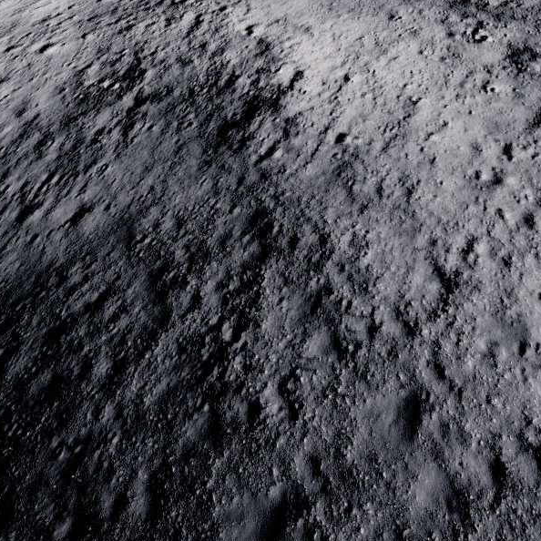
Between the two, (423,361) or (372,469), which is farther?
(423,361)

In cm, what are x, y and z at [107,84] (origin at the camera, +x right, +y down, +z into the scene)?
(-1028, -1169, 1833)

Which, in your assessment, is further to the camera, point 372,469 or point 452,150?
point 452,150

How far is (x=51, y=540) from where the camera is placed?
7.35 m

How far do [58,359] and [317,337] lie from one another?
8.78m

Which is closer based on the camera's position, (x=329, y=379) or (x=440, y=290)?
(x=329, y=379)

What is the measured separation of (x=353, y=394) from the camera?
792 cm

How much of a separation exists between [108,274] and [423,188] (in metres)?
12.7

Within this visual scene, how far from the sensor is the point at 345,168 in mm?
12514

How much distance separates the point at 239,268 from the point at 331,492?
274 inches

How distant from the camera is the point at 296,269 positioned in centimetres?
1019

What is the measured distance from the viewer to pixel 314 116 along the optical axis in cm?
1473

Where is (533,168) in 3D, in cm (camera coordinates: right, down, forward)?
(1054, -411, 1189)

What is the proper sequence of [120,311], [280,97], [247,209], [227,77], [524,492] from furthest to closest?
[227,77] → [280,97] → [247,209] → [120,311] → [524,492]

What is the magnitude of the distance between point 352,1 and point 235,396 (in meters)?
29.3

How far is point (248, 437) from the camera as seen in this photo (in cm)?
772

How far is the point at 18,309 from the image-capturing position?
1116 centimetres

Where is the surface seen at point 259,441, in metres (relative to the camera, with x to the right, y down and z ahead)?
(-0.31, 4.52, 7.64)

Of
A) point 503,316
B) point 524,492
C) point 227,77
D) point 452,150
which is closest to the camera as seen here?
point 524,492

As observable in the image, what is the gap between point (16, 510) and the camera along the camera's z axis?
7848mm

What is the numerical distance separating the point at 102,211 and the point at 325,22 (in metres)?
20.6

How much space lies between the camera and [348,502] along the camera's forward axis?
6.74m

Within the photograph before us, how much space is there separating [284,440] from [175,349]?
4291 millimetres
